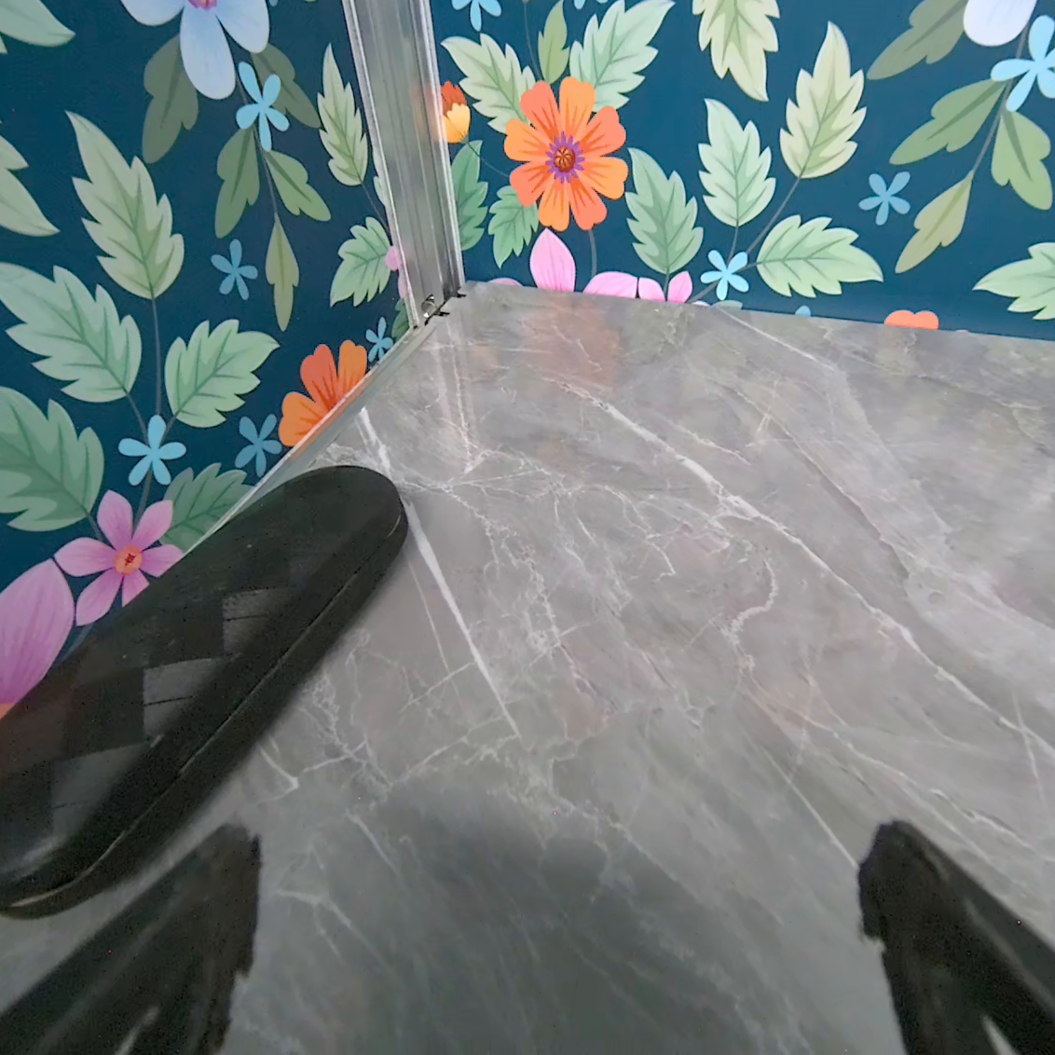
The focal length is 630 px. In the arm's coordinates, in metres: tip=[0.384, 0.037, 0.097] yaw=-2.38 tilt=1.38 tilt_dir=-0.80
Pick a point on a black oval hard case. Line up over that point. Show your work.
Black oval hard case: at (164, 692)
Spot straight below the gripper: (585, 1033)
Error right in the image ≈ -0.118 m
Error up in the image ≈ 0.064 m
Image right, in the arm's axes = (cos(yaw), sin(yaw)) = (cos(-2.38), sin(-2.38)) = (-0.724, -0.690)
Image up, in the arm's axes = (-sin(yaw), cos(yaw)) = (0.690, -0.724)
Move = error right * image right + error up * image up = -0.118 * (-0.724, -0.690) + 0.064 * (0.690, -0.724) = (0.130, 0.035) m
Goal = tip + move = (0.384, 0.037) + (0.130, 0.035) = (0.514, 0.072) m
Length of the move = sqrt(0.130^2 + 0.035^2) = 0.135 m
Lined up to begin with (within 0.02 m)? 0.135 >= 0.02, so no
